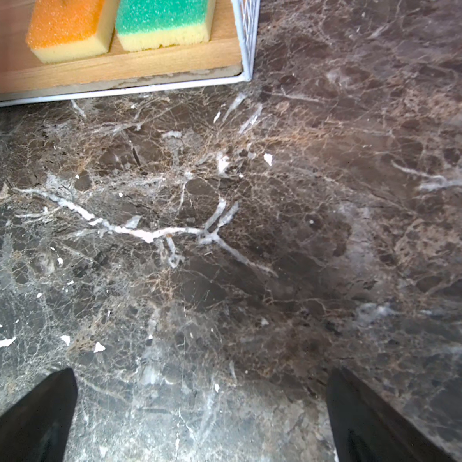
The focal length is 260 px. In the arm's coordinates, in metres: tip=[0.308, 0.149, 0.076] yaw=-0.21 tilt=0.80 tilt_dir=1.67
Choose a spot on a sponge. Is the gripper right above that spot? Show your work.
Sponge: pixel (156, 19)
Where the gripper would land: (229, 360)
Gap right in the image ≈ -0.034 m
Gap up in the image ≈ 0.208 m
Image right, in the arm's axes = (cos(yaw), sin(yaw)) = (cos(-0.21), sin(-0.21)) = (0.978, -0.208)
Image up, in the arm's axes = (-sin(yaw), cos(yaw)) = (0.208, 0.978)
Move = gap right · image right + gap up · image up = -0.034 · (0.978, -0.208) + 0.208 · (0.208, 0.978) = (0.010, 0.210) m
New position = tip + move = (0.308, 0.149) + (0.010, 0.210) = (0.318, 0.359) m
Distance to move = √(0.010² + 0.210²) = 0.210 m
Lined up (within 0.02 m)? 0.210 ≥ 0.02, so no
